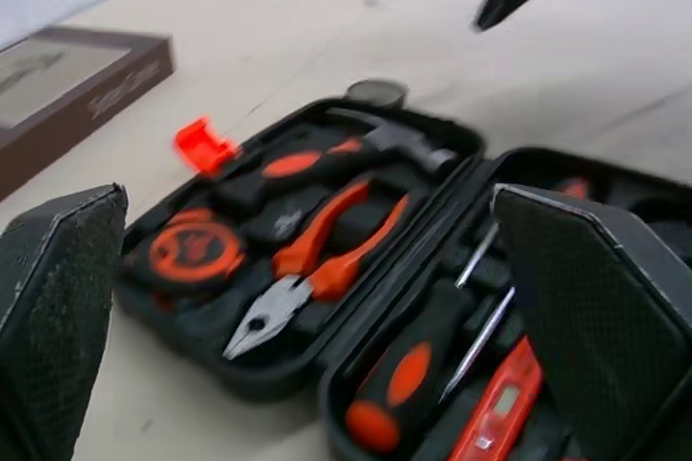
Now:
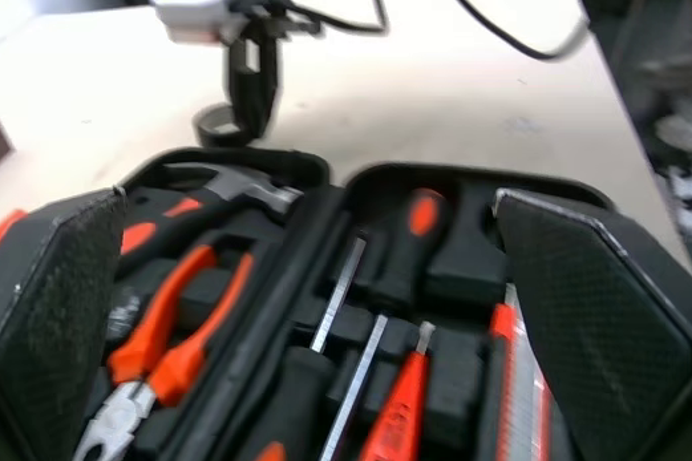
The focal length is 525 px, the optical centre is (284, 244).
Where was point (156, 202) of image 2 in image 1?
[316, 139]
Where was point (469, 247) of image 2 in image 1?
hidden
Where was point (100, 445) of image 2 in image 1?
[262, 320]
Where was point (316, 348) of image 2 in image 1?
[458, 286]
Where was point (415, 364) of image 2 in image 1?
hidden
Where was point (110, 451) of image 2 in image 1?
[274, 324]
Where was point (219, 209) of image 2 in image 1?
[375, 156]
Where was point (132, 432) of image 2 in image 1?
[295, 312]
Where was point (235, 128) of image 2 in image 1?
[396, 89]
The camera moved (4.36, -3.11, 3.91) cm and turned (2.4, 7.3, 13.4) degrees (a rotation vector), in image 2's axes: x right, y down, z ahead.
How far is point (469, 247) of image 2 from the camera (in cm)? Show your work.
In image 1: hidden, so can't triangulate
Depth ≈ 25.9 cm
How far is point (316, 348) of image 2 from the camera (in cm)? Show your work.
In image 1: (458, 286)
Lens distortion: small
Corrected for the turn = (458, 286) rotated by (-2.4, -7.3, -13.4) degrees = (395, 274)
Shift in x = 395 - 316 = 79 px
Pixels from centre = 395 - 284 = 111 px
Depth = (focal length · move right - pixels from centre · move ahead) / shift = (525 · 4.36 - 111 · 3.91) / 79 = (2289 - 434.01) / 79 = 1854.99 / 79 = 23.5 cm
